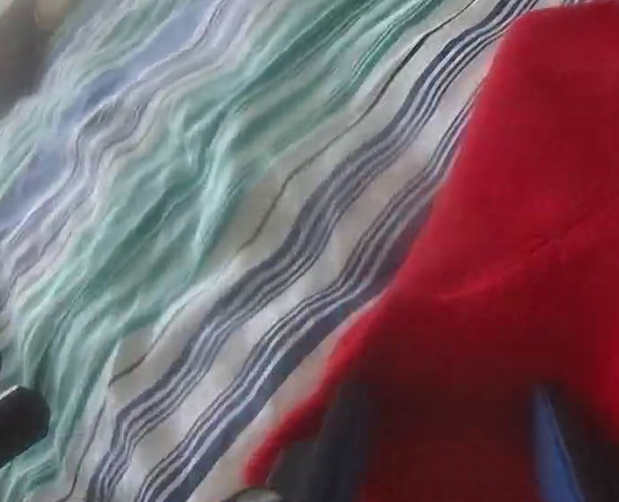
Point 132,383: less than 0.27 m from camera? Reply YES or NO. YES
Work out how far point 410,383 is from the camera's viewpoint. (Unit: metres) 0.124 m
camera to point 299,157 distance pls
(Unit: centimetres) 21.5 cm
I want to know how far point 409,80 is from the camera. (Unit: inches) 8.3 in
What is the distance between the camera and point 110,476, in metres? 0.181 m
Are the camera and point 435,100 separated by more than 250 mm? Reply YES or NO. NO
